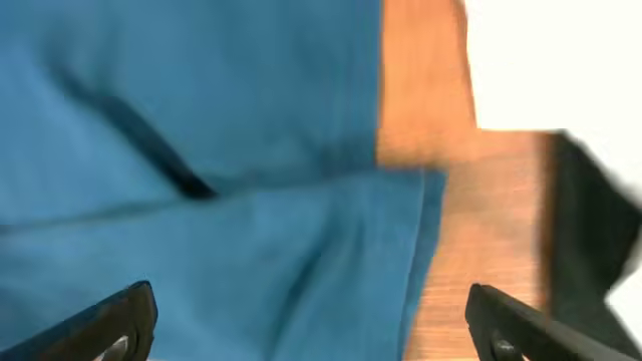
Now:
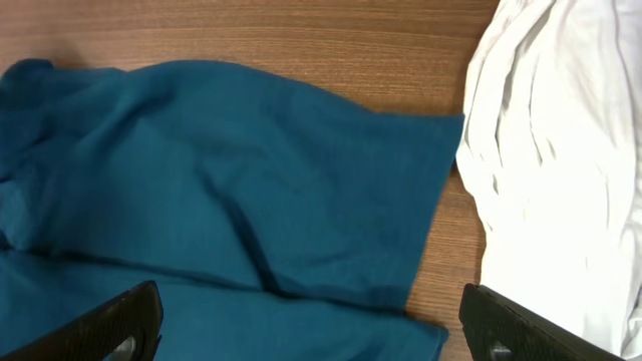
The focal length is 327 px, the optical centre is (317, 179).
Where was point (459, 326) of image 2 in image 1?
[458, 159]
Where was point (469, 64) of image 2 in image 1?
out of view
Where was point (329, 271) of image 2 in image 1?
[258, 146]
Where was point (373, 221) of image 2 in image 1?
[293, 51]
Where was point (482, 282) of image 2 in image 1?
[477, 79]
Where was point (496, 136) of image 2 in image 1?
out of view
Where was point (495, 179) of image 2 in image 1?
out of view
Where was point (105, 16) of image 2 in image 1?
out of view
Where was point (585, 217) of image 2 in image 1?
out of view
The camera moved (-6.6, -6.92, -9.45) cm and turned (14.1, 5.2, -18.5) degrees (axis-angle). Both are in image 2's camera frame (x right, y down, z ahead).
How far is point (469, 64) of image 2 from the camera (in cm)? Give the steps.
Same point in image 1: out of view, so can't triangulate
Depth: about 29.5 cm
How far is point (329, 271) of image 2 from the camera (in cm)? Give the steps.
Same point in image 1: (258, 146)
Lens distortion: small
With the camera's turn undone = (258, 146) rotated by (-14.1, -5.2, 18.5) degrees = (228, 203)
Parallax in x = 228 - 329 = -101 px
Pixels from centre = 228 - 317 = -89 px
Depth = (focal length * move right - pixels from centre * move ahead) / parallax = (327 * (-6.6) - (-89) * (-9.45)) / (-101) = (-2158.2 - 841.05) / (-101) = -2999.25 / (-101) = 29.7 cm
